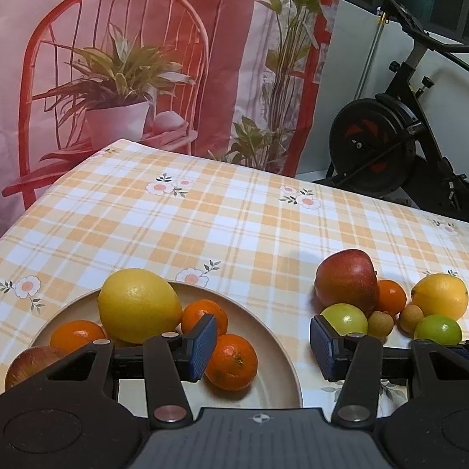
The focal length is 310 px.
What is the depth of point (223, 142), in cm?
79.5
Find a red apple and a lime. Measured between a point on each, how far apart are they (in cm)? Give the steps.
Red apple: at (346, 276), depth ~ 25.9 cm
Lime: at (441, 329), depth ~ 24.0 cm
Gap across the image ~ 10.2 cm
Depth gap = 25.9 - 24.0 = 1.9 cm
Straight-line distance = sqrt(gap across the image**2 + depth gap**2) = sqrt(10.2**2 + 1.9**2) = 10.4 cm
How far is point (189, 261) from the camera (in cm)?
31.0
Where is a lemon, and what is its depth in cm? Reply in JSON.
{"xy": [139, 307], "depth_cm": 19.7}
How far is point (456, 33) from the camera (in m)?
1.08
